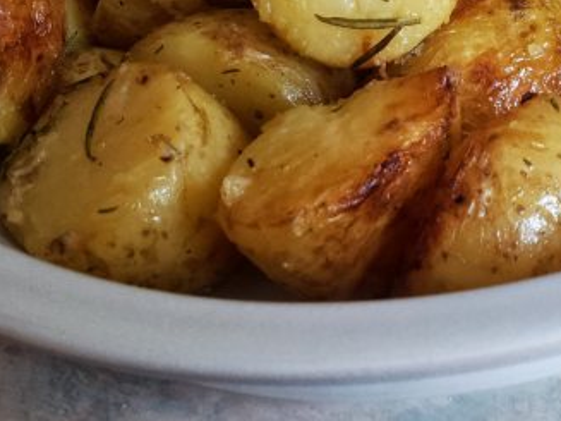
[INFO] grip width for the golden brown potato at x=126, y=181: 2 in
[INFO] the golden brown potato at x=126, y=181 range from camera: 12 in
